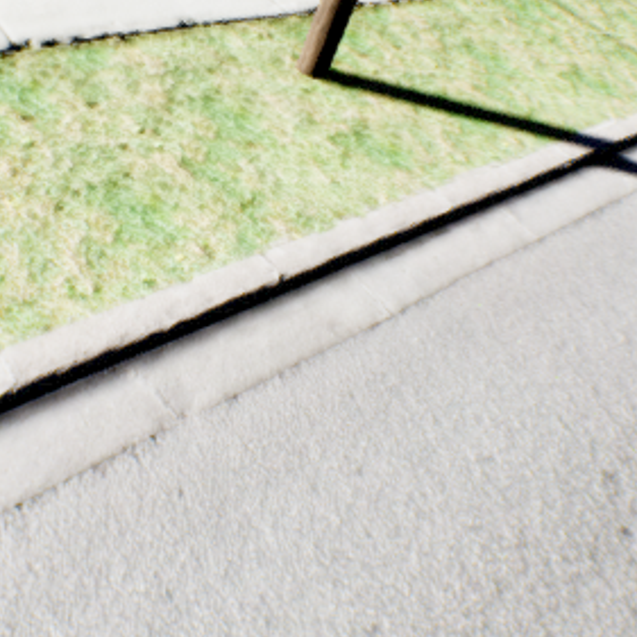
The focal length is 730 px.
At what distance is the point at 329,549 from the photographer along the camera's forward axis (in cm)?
289

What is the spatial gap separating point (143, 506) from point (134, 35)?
3090mm

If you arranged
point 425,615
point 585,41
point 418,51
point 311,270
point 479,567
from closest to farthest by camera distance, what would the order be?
point 425,615, point 479,567, point 311,270, point 418,51, point 585,41

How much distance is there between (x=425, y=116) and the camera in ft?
16.1

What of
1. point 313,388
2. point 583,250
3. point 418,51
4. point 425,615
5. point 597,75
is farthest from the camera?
point 597,75

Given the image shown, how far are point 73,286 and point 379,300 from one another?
155 cm

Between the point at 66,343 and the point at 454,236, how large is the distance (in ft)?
7.86

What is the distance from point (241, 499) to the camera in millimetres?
2869

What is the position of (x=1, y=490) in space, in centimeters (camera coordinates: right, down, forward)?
(-110, 58, 254)

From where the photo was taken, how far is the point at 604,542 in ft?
11.0

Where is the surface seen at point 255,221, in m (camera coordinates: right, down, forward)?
(-0.33, -0.51, 3.67)

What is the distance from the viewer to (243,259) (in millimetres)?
3473

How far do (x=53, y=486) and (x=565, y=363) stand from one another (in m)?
2.55

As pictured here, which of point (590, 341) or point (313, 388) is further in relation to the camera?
point (590, 341)

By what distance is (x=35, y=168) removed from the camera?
3.35 meters

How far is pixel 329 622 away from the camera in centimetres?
273

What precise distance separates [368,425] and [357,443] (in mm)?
112

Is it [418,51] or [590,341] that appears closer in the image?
[590,341]

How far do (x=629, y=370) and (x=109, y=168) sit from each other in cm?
282

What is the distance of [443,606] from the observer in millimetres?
2925

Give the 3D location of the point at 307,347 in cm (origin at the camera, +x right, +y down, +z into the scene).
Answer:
(-7, 11, 344)

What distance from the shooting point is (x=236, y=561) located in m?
2.73

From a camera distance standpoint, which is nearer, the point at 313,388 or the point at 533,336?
the point at 313,388
